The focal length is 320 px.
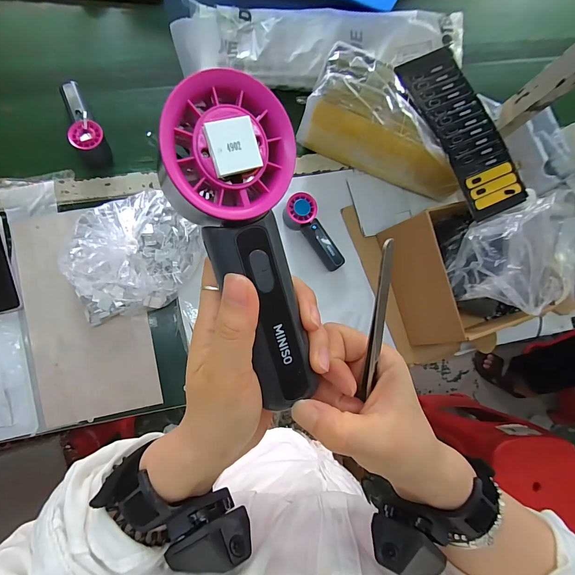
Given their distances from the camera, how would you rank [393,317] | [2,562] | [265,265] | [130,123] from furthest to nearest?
[130,123] > [393,317] > [2,562] > [265,265]

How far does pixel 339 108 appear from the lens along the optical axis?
2.085 ft

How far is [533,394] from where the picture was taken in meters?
1.449

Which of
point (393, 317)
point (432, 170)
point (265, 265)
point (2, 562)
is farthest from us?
point (393, 317)

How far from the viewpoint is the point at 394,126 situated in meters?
0.612

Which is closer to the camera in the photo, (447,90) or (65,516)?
(65,516)

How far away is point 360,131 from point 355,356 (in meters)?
0.562

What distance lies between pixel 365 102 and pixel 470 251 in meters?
0.319

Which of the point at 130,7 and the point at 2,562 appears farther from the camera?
the point at 130,7

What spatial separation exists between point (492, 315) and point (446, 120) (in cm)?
37.4

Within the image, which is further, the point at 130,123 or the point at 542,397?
the point at 542,397

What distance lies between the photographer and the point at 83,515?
0.195 m

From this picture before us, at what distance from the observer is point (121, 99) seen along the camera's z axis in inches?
30.40

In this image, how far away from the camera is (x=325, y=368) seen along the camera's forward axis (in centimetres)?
17.2

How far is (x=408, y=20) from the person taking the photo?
696 millimetres

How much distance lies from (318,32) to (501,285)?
0.573 metres

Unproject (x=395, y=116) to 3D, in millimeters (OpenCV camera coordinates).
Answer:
(182, -290, 608)

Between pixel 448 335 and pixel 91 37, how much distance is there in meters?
0.936

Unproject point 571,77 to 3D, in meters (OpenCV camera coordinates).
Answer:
(0.428, -0.315, 0.566)

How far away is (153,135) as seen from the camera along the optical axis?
815mm

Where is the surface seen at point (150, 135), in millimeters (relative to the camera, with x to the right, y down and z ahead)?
(-348, -375, 817)

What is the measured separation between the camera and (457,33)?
2.318 feet

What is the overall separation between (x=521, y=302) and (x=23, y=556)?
643 mm
